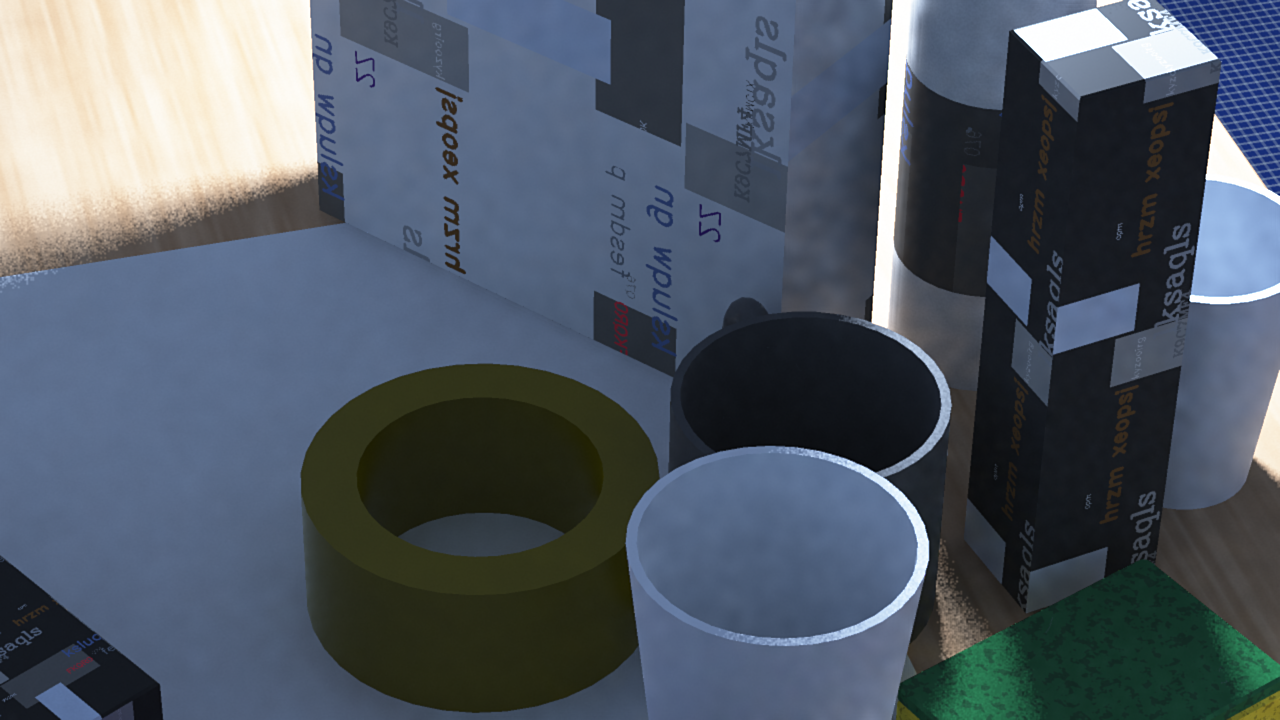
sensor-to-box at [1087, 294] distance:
3.6 feet
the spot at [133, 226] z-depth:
4.4 feet
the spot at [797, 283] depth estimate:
4.0 feet
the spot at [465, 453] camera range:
3.9 feet
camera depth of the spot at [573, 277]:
4.2 feet
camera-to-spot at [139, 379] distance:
4.2 feet
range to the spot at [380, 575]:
3.7 feet
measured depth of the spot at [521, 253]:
4.2 feet
